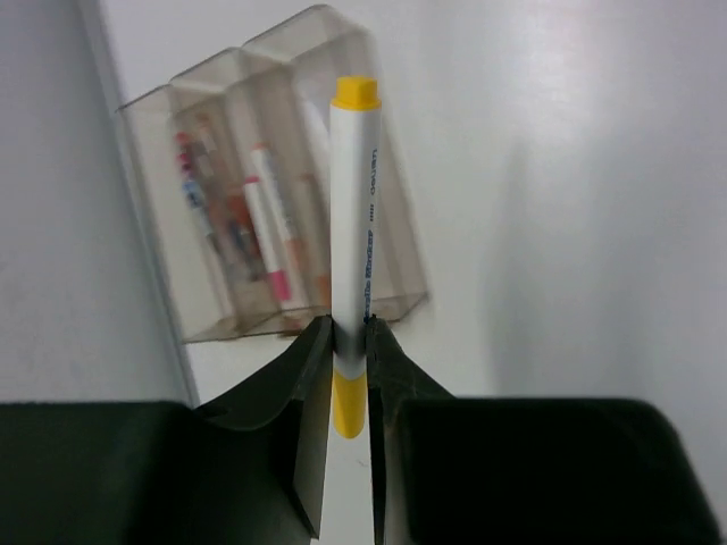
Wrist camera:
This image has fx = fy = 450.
Question: i need the depth for the spot at pixel x=563, y=259
(in centimetres)
Answer: approx. 32.4 centimetres

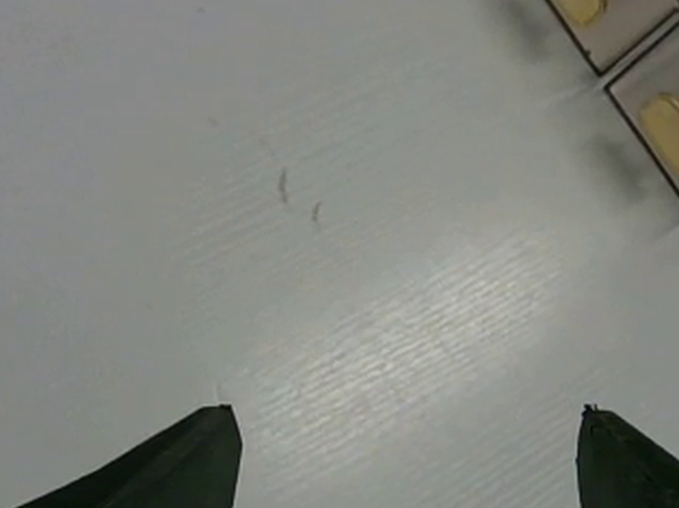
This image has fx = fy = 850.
Question: i need the depth for the spot at pixel x=284, y=42
(in centimetres)
Answer: approx. 37.4 centimetres

